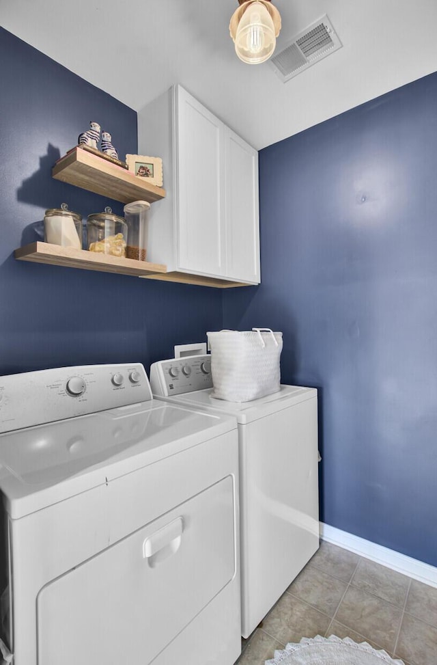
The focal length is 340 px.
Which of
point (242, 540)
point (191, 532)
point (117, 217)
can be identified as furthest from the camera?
point (117, 217)

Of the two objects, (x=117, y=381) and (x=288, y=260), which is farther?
(x=288, y=260)

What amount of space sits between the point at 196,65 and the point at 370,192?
42.0 inches

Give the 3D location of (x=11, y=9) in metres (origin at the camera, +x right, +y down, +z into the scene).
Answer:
(-0.78, -1.22, 1.27)

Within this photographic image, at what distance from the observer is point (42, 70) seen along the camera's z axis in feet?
4.83

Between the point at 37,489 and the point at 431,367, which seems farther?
the point at 431,367

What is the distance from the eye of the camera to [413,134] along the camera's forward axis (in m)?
1.68

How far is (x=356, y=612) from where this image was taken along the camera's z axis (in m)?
1.46

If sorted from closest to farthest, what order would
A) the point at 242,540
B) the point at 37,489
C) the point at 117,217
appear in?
the point at 37,489 → the point at 242,540 → the point at 117,217

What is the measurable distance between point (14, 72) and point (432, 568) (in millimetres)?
2903

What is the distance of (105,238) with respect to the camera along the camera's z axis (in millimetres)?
1497

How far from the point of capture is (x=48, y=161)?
148 centimetres

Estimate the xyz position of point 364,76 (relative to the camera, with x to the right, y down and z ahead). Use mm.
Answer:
(705, -1238, 1627)

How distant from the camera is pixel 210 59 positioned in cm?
150

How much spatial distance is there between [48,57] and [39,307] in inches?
43.5

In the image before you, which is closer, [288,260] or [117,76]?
[117,76]

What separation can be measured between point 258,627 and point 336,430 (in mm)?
990

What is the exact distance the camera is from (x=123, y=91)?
67.1 inches

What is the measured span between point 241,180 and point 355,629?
2.32m

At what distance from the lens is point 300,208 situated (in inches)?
82.0

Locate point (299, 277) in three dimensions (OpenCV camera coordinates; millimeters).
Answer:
(502, -343, 2086)

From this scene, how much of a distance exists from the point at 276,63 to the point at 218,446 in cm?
167

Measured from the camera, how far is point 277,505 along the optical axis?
4.83 feet
